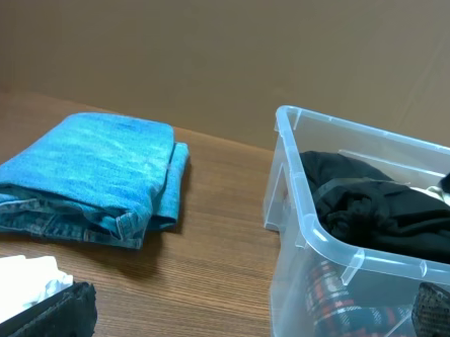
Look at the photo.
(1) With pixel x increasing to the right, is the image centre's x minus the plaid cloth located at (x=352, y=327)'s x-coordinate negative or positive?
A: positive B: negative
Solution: B
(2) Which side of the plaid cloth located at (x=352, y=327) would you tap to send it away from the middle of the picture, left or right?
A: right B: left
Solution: B
